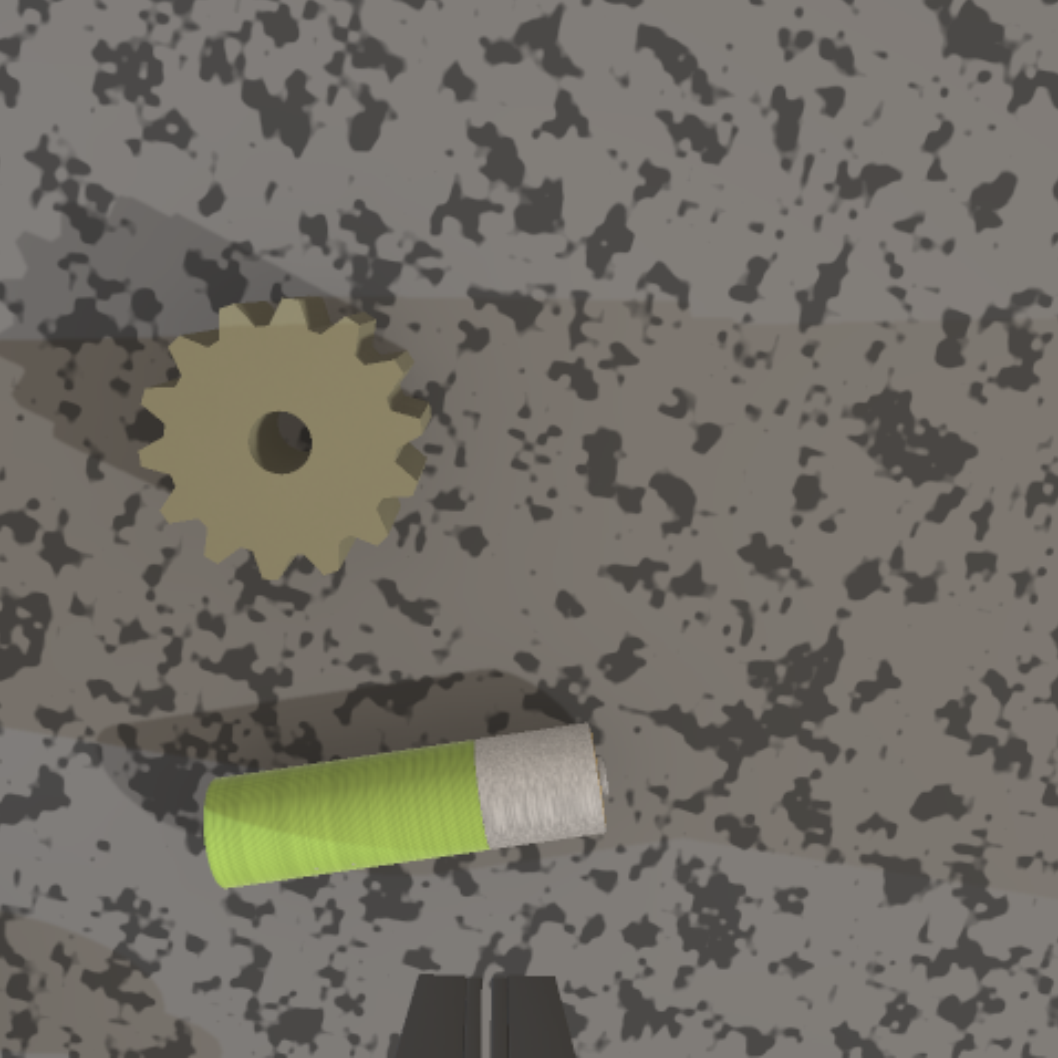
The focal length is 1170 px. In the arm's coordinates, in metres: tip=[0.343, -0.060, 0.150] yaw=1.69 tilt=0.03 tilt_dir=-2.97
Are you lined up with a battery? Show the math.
Battery: at (403, 806)
Going straight down, the gripper lands at: (490, 761)
Error right in the picture ≈ -0.014 m
Error up in the picture ≈ -0.006 m
Picture right, in the arm's axes = (cos(yaw), sin(yaw)) = (cos(1.69), sin(1.69)) = (-0.119, 0.993)
Picture up, in the arm's axes = (-sin(yaw), cos(yaw)) = (-0.993, -0.119)
Move = error right * picture right + error up * picture up = -0.014 * (-0.119, 0.993) + (-0.006) * (-0.993, -0.119) = (0.008, -0.013) m
Target = tip + move = (0.343, -0.060) + (0.008, -0.013) = (0.351, -0.073) m
Distance to move = sqrt(0.008^2 + (-0.013)^2) = 0.015 m
Lined up (within 0.02 m)? 0.015 < 0.02, so yes
